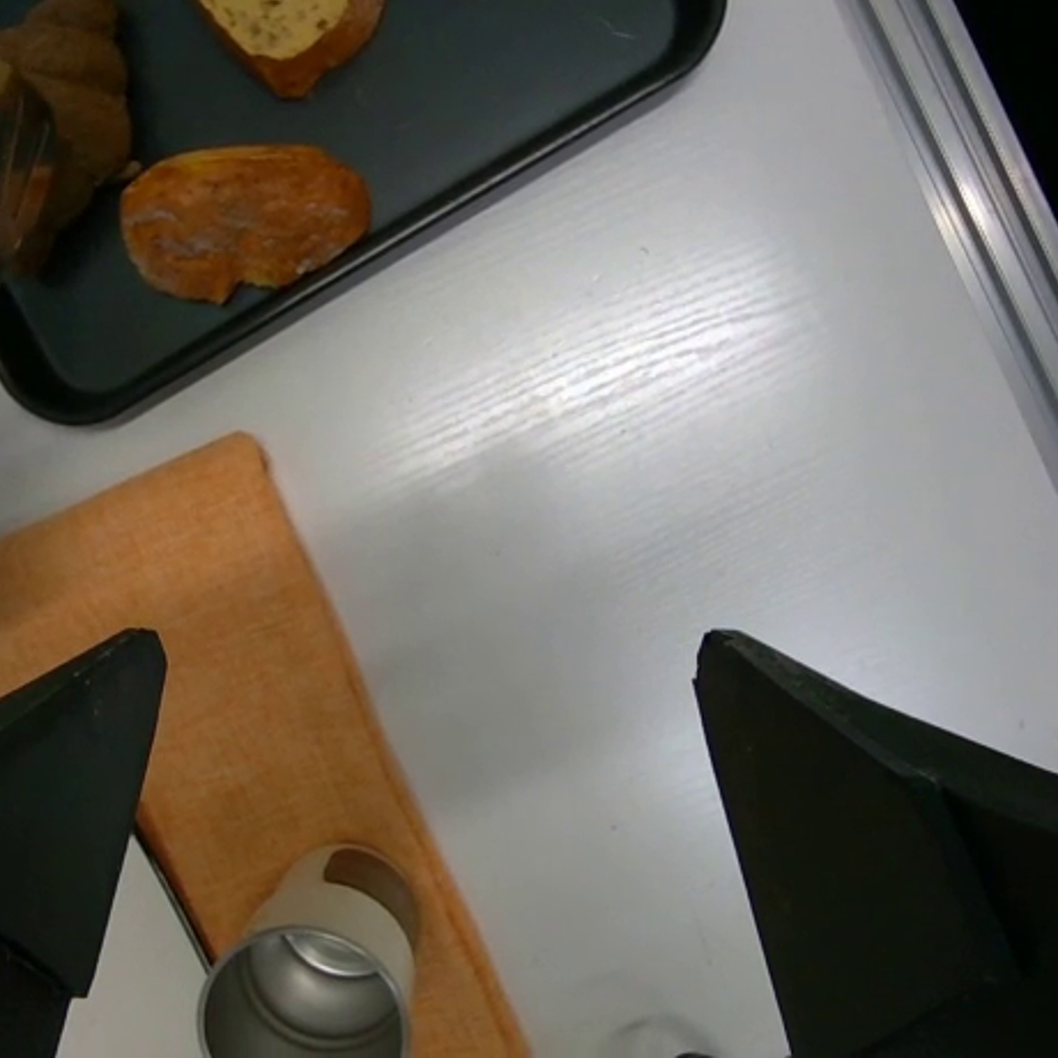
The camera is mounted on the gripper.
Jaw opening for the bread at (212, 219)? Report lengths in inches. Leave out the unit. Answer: 2.2
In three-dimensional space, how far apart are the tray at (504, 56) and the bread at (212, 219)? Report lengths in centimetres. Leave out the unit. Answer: 14.3
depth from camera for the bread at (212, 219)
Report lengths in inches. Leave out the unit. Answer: 14.4
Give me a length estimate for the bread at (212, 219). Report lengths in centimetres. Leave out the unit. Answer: 10.2
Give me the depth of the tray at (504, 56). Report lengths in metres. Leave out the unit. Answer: 0.383
